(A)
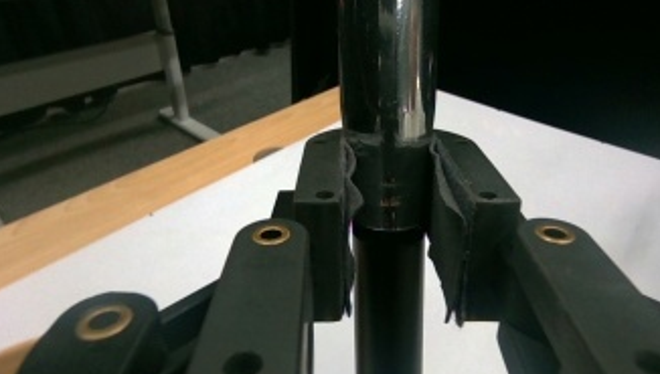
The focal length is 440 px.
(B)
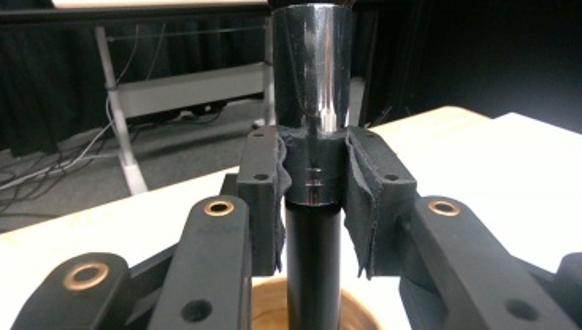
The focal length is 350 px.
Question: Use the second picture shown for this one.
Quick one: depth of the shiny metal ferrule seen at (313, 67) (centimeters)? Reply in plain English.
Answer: The distance from the camera to the shiny metal ferrule seen at (313, 67) is 8.3 cm.

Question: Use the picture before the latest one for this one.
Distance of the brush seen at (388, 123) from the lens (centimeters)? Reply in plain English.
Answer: In camera coordinates, the brush seen at (388, 123) has a depth of 8.6 cm.

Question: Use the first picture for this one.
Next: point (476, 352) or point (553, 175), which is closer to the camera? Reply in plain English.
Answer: Measured from the camera, the closer of point (476, 352) and point (553, 175) is point (476, 352).

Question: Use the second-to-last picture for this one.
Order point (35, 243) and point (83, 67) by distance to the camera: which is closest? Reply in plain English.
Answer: Point (35, 243) and point (83, 67) differ in depth, and the closer of them is point (35, 243).

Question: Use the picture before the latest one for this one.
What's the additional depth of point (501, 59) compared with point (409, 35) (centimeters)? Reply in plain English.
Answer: The depth of point (501, 59) exceeds that of point (409, 35) by 89.2 cm.

